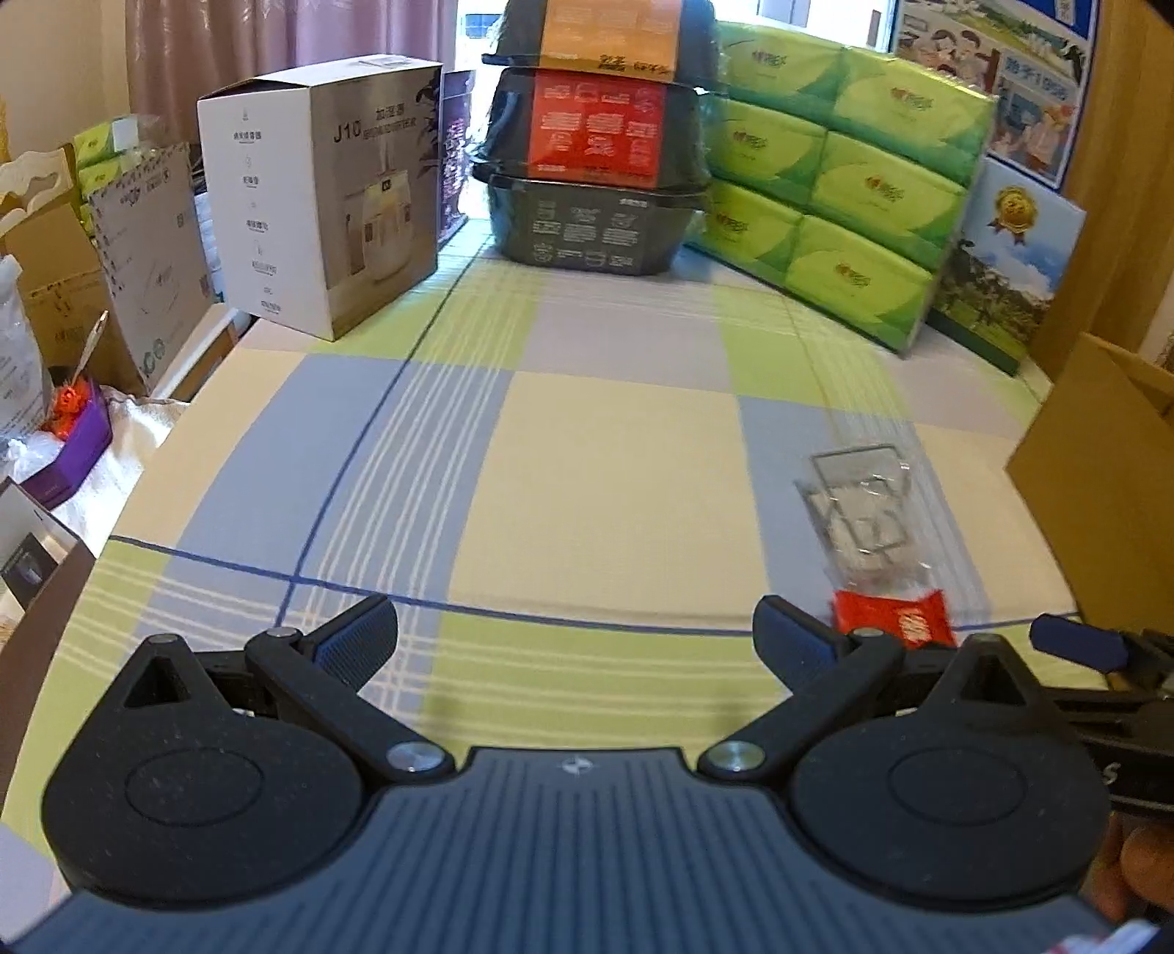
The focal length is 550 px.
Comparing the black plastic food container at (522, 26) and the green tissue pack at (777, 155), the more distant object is the green tissue pack.
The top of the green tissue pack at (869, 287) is 74 millimeters above the table.
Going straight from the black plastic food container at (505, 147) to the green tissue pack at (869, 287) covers 325 millimeters.
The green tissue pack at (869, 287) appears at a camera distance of 409 millimeters.
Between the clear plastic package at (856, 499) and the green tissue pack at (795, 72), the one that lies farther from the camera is the green tissue pack.
